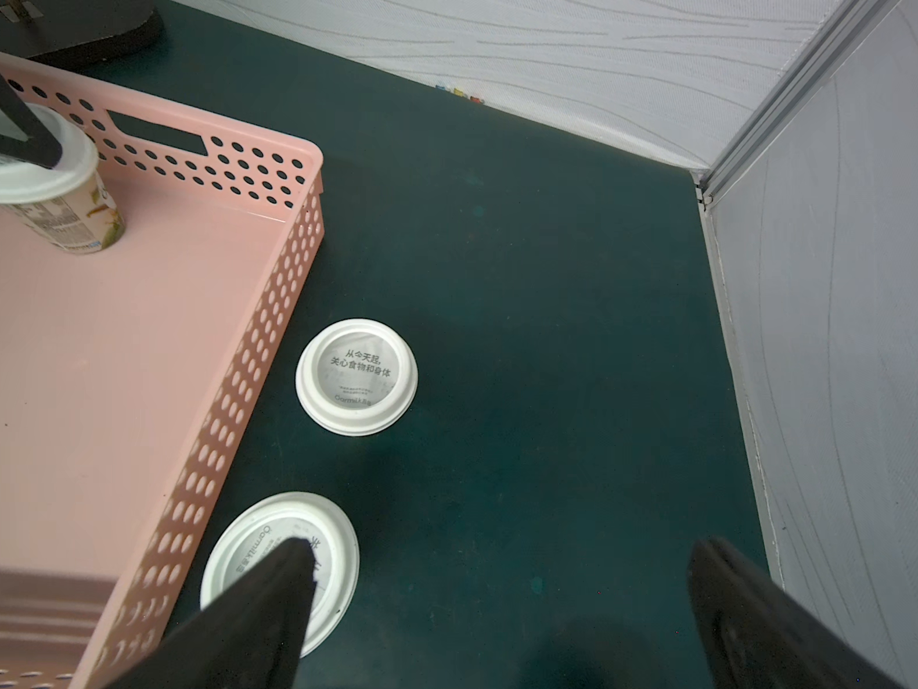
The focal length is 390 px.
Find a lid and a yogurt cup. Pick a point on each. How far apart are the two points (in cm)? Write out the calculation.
Lid: at (357, 369), depth: about 26.0 cm
Yogurt cup: at (60, 199), depth: about 26.5 cm
Gap across the image: about 23.1 cm
Depth gap = 26.5 - 26.0 = 0.5 cm
Straight-line distance = sqrt(gap across the image^2 + depth gap^2) = sqrt(23.1^2 + 0.5^2) = 23.1 cm
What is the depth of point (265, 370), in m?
0.295
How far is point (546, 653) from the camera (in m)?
0.275
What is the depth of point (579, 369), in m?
0.388
